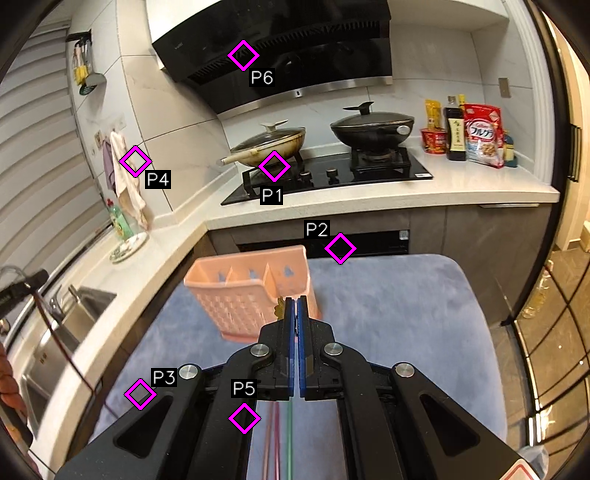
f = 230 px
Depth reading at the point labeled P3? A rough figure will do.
30 cm.

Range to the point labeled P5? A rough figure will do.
5 cm.

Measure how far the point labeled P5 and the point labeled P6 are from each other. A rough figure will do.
107 cm.

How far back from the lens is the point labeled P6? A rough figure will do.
67 cm.

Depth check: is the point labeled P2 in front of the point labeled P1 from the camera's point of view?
Yes.

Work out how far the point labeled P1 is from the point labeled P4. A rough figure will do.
58 cm.

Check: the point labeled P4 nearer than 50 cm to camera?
No.

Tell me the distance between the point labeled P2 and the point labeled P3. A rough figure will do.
68 cm.

